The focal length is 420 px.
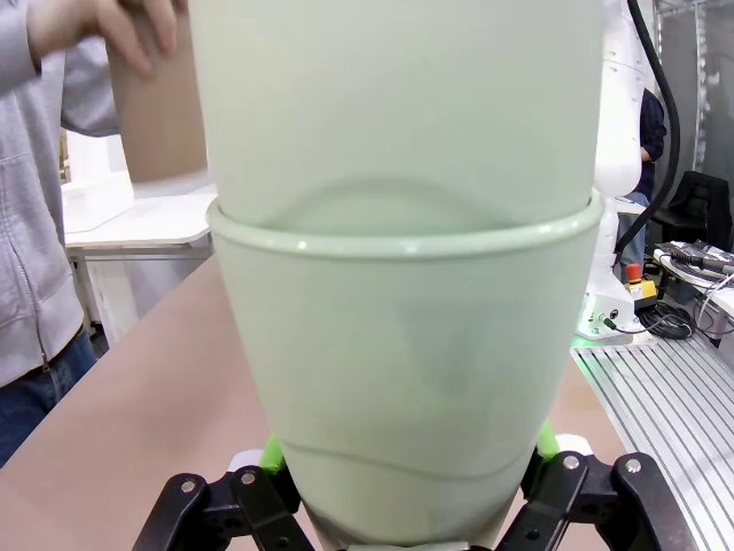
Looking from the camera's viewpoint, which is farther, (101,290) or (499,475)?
(101,290)

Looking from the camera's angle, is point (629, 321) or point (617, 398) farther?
point (629, 321)

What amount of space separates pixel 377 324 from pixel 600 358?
796 millimetres

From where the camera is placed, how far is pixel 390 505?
0.08 meters

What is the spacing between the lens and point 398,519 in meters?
0.09

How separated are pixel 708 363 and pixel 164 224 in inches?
57.23

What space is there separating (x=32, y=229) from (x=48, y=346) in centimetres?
15.9

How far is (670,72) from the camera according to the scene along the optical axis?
270.0cm

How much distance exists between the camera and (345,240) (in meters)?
0.06

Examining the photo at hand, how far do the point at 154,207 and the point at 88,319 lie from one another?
1.43 meters

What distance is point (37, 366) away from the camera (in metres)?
0.42

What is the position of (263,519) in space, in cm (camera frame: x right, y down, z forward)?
(-2.3, 5.2, 7.9)

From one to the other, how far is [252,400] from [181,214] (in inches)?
39.92

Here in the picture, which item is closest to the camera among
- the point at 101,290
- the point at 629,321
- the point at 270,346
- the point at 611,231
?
the point at 270,346

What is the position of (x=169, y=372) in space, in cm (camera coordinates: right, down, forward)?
(-23.5, 10.6, 44.9)

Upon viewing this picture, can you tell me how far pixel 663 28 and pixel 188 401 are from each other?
4510 mm

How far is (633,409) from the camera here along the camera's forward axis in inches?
21.98

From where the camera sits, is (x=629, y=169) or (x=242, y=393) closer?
(x=242, y=393)

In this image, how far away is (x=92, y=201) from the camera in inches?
44.78

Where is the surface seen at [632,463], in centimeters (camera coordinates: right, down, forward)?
(6.6, 4.5, 8.1)

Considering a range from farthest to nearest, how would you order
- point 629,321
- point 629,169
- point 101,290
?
point 101,290 > point 629,321 > point 629,169

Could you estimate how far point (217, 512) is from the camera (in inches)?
3.33

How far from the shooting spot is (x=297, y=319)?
64 millimetres
